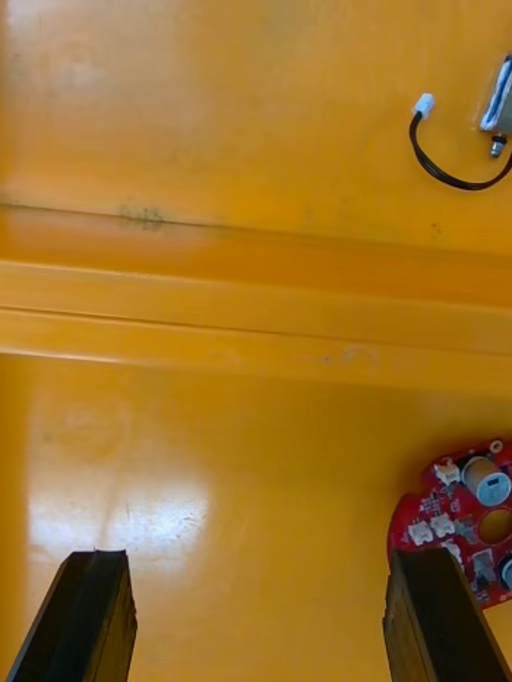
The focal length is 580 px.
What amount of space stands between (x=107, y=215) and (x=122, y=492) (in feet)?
0.427

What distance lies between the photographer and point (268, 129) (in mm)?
217

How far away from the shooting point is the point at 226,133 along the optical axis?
0.714ft

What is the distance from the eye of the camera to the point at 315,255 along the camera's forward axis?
8.36 inches

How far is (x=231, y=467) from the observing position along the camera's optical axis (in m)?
0.271

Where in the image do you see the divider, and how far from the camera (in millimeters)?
(280, 312), 177 millimeters

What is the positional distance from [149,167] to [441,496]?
19.1 centimetres

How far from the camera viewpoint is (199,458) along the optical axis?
270 millimetres

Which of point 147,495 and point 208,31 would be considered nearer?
point 208,31

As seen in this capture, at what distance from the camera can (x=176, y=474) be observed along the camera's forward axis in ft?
0.895

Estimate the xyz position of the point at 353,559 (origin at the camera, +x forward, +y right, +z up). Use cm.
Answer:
(29.1, 4.8, -10.7)

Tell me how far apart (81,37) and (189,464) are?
0.185 m

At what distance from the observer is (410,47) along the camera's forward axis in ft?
0.676

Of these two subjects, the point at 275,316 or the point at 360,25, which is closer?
the point at 275,316

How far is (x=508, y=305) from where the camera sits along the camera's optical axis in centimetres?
18.0

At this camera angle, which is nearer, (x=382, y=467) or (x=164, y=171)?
(x=164, y=171)

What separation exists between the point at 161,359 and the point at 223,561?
0.150m

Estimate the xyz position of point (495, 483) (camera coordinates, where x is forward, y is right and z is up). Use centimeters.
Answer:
(24.5, 10.1, -6.0)
